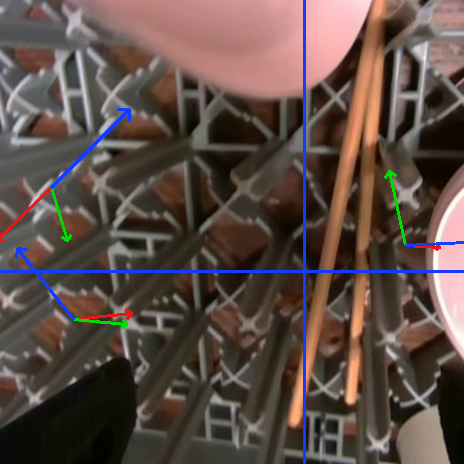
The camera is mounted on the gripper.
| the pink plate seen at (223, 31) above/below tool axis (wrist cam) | up 7.2 centimetres |
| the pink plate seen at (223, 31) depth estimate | 9.1 centimetres |
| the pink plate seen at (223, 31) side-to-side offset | left 1.3 centimetres |
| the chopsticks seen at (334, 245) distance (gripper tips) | 11.7 centimetres |
